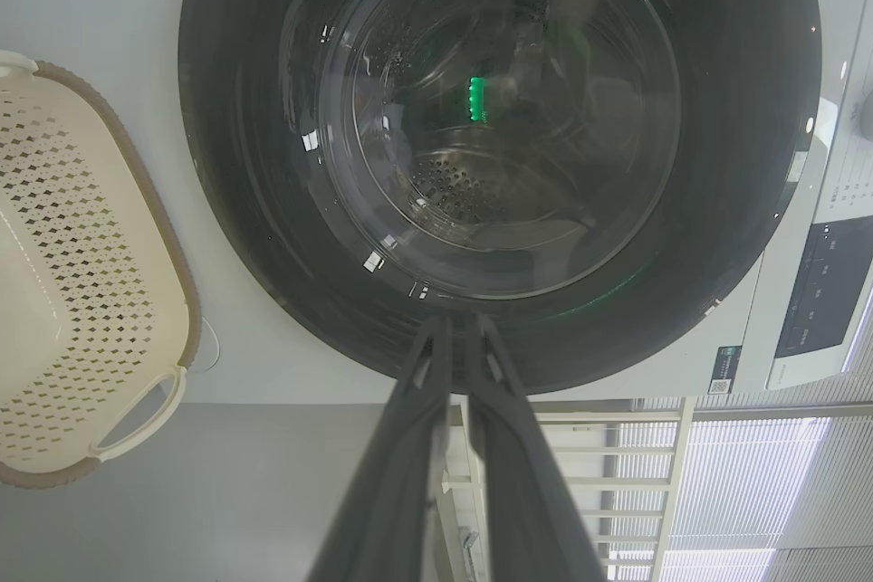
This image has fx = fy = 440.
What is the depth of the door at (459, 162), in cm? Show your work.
True size: about 50.7 cm
Opposite edges: (195, 162), (791, 162)
Size in the image = 791 - 195 = 596 px
Distance = focal length * true size / size in the image = 440 * 50.7 / 596 = 37.4 cm
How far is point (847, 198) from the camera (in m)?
0.424
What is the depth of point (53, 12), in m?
0.382
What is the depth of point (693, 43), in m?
0.342
